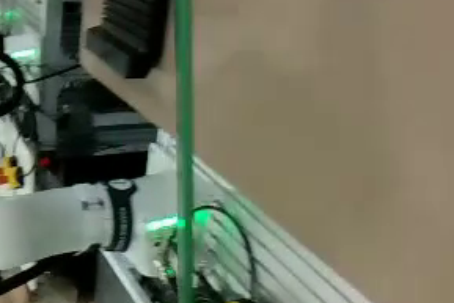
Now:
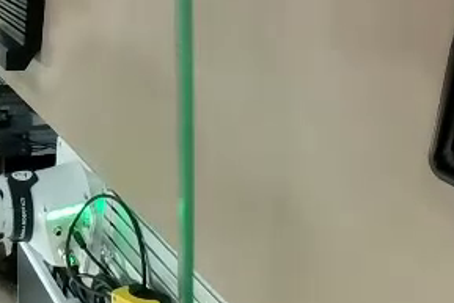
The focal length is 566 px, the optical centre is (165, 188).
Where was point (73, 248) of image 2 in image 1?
[171, 260]
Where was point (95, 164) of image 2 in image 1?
[235, 181]
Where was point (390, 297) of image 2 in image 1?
out of view
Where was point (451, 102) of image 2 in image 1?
out of view
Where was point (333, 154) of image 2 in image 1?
out of view
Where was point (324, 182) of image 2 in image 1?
out of view
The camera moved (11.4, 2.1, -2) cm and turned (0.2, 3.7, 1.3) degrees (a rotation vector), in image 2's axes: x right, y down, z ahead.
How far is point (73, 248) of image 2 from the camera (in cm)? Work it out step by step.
Same point in image 1: (171, 260)
Lens distortion: small
Corrected for the turn = (171, 260) rotated by (-0.2, -3.7, -1.3) degrees = (136, 262)
Parallax in x = 136 - 73 = 63 px
Pixels from centre = 136 - 165 = -29 px
Depth = (focal length · move right - pixels from centre · move ahead) / parallax = (566 · 11.4 - (-29) · (-2)) / 63 = (6452.4 - 58) / 63 = 6394.4 / 63 = 101.5 cm
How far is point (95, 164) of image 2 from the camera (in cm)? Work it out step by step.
Same point in image 1: (235, 181)
Lens distortion: small
Corrected for the turn = (235, 181) rotated by (-0.2, -3.7, -1.3) degrees = (198, 182)
Parallax in x = 198 - 95 = 103 px
Pixels from centre = 198 - 165 = 33 px
Depth = (focal length · move right - pixels from centre · move ahead) / parallax = (566 · 11.4 - 33 · (-2)) / 103 = (6452.4 - (-66)) / 103 = 6518.4 / 103 = 63.3 cm
